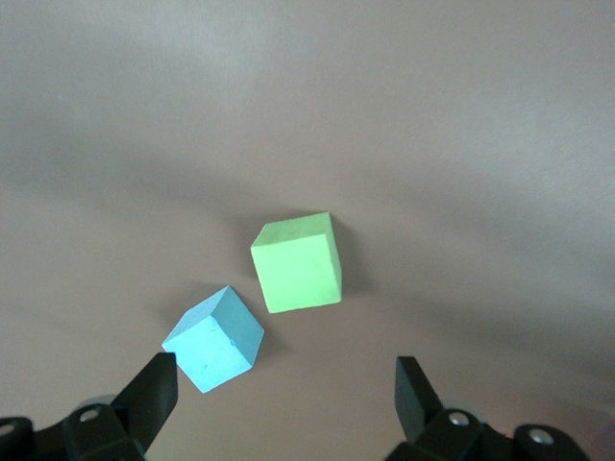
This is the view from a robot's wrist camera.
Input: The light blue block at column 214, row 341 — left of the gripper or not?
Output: yes
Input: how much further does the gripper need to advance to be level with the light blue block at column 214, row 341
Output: ~6.1 inches
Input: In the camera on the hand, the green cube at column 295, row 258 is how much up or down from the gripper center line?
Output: 1.3 inches up
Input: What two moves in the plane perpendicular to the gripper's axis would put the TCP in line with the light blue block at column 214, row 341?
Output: 2.9 inches left, 1.8 inches down
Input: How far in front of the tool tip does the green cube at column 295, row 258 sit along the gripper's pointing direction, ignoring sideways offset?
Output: ~5.2 inches
